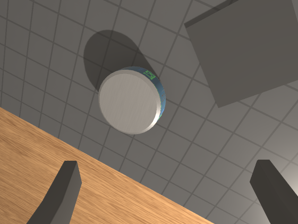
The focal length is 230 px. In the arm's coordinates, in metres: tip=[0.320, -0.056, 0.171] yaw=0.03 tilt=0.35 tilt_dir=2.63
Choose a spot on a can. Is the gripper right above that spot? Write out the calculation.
Can: at (132, 99)
Spot straight below the gripper: (201, 85)
Error right in the picture: about -0.080 m
Error up in the picture: about -0.016 m
Picture right, in the arm's axes = (cos(yaw), sin(yaw)) = (cos(0.03), sin(0.03)) = (1.000, 0.030)
Picture up, in the arm's axes = (-sin(yaw), cos(yaw)) = (-0.030, 1.000)
Move = error right * picture right + error up * picture up = -0.080 * (1.000, 0.030) + (-0.016) * (-0.030, 1.000) = (-0.080, -0.018) m
New position = tip + move = (0.320, -0.056) + (-0.080, -0.018) = (0.240, -0.074) m
Distance to move = sqrt((-0.080)^2 + (-0.018)^2) = 0.082 m
Lined up (within 0.02 m)? 0.082 >= 0.02, so no
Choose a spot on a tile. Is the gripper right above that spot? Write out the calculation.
Tile: at (249, 49)
Spot straight below the gripper: (201, 85)
Error right in the picture: about 0.049 m
Error up in the picture: about 0.045 m
Picture right, in the arm's axes = (cos(yaw), sin(yaw)) = (cos(0.03), sin(0.03)) = (1.000, 0.030)
Picture up, in the arm's axes = (-sin(yaw), cos(yaw)) = (-0.030, 1.000)
Move = error right * picture right + error up * picture up = 0.049 * (1.000, 0.030) + 0.045 * (-0.030, 1.000) = (0.048, 0.046) m
New position = tip + move = (0.320, -0.056) + (0.048, 0.046) = (0.368, -0.010) m
Distance to move = sqrt(0.048^2 + 0.046^2) = 0.066 m
Lined up (within 0.02 m)? 0.066 >= 0.02, so no
